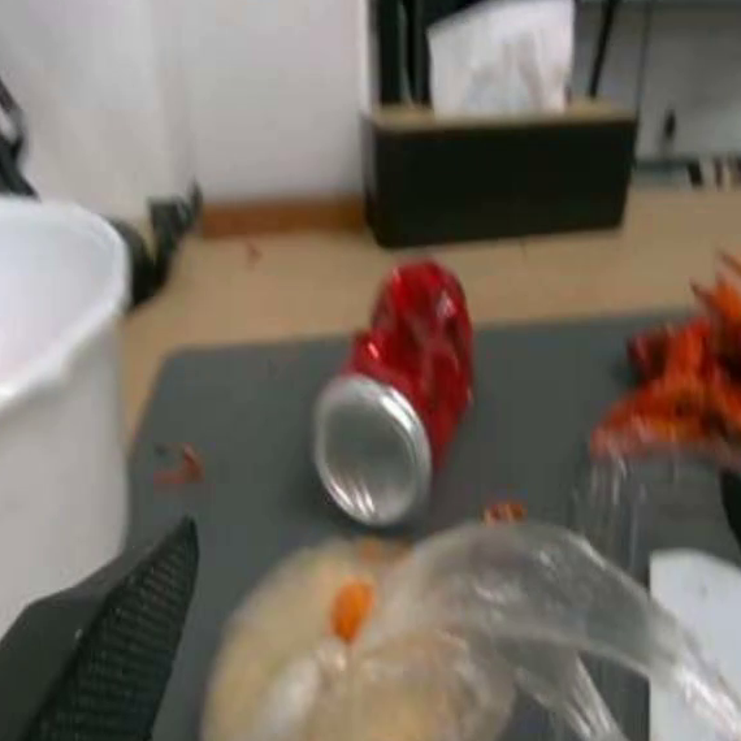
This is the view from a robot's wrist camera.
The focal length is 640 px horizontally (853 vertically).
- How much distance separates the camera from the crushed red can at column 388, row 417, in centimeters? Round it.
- Around 25 cm
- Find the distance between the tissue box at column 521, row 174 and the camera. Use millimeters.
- Around 537 mm
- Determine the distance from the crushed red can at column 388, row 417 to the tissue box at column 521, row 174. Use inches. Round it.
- Around 14 in
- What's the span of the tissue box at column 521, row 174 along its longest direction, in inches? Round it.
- Around 9 in
